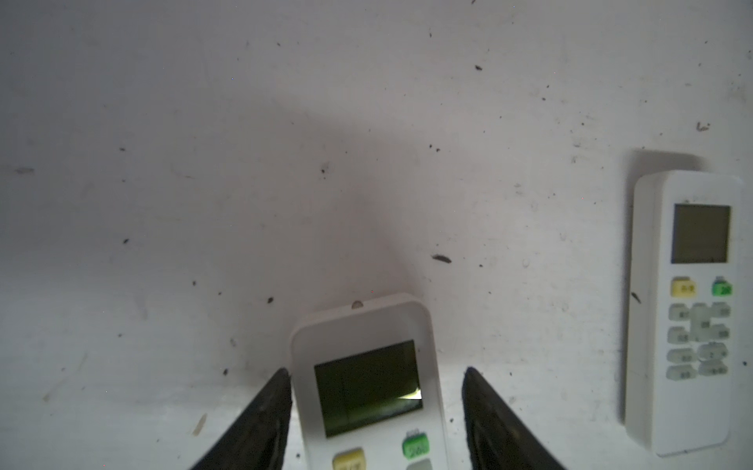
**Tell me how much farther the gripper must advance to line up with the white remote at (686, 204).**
About 53 mm.

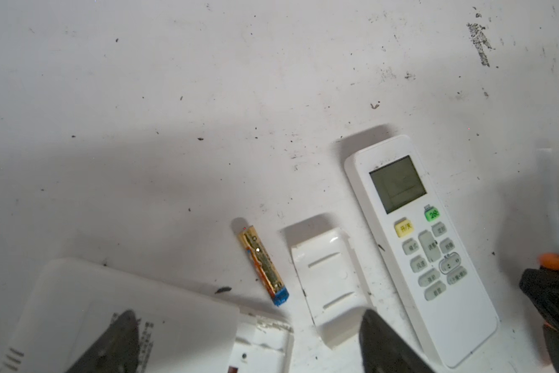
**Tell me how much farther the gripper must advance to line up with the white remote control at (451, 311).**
About 52 mm.

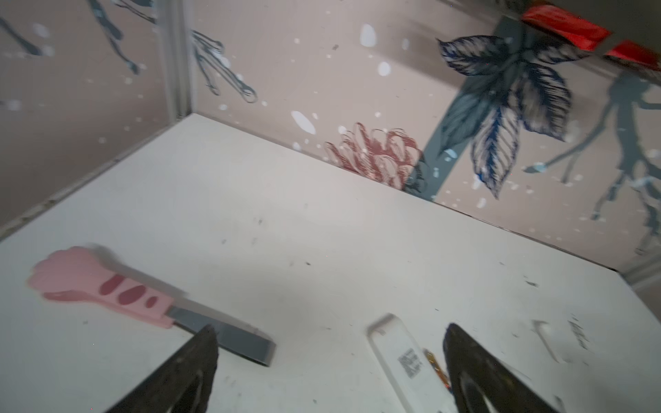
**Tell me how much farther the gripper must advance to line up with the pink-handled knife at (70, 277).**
About 107 mm.

